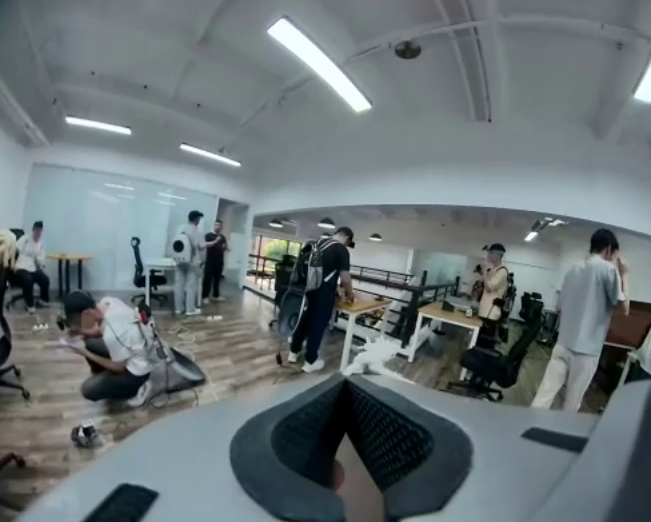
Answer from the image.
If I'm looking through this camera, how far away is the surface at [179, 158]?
about 3.72 m
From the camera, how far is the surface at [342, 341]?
about 2.91 m
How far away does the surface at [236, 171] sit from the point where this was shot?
about 4.75 m
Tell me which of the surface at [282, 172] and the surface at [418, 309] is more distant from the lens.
the surface at [282, 172]
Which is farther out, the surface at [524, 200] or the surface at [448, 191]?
the surface at [448, 191]
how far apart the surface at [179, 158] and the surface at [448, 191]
about 5.18 m
